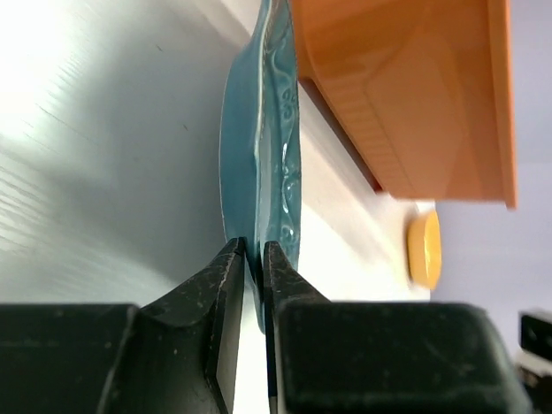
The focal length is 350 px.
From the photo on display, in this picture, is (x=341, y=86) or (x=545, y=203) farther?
(x=545, y=203)

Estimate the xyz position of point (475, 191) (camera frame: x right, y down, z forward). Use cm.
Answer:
(23.5, -1.8, 41.1)

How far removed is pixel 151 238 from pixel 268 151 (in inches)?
3.25

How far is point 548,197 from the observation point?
821 millimetres

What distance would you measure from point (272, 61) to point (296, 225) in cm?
8.8

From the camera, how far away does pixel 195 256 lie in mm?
219

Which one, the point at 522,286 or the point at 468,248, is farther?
the point at 468,248

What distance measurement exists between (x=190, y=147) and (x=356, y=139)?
0.227m

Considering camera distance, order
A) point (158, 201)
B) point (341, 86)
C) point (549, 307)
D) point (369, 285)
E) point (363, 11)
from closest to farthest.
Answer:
point (158, 201) < point (363, 11) < point (341, 86) < point (369, 285) < point (549, 307)

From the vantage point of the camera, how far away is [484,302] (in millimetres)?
790

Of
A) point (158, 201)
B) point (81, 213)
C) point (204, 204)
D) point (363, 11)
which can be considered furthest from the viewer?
point (363, 11)

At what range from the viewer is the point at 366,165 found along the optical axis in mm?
475

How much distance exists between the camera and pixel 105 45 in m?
0.173

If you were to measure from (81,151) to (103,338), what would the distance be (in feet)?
0.503

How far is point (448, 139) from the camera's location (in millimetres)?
338

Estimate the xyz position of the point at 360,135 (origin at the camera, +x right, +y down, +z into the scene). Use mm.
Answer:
(92, -78, 382)

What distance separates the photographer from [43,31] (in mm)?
150

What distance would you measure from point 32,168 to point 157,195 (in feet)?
0.211

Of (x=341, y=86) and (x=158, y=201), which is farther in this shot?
(x=341, y=86)

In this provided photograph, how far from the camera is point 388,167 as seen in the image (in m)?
0.424

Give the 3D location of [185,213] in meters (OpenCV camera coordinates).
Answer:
(-0.056, 0.004, 0.213)

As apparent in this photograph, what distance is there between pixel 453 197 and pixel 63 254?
1.425 feet

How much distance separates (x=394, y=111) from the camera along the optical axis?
32.6 centimetres
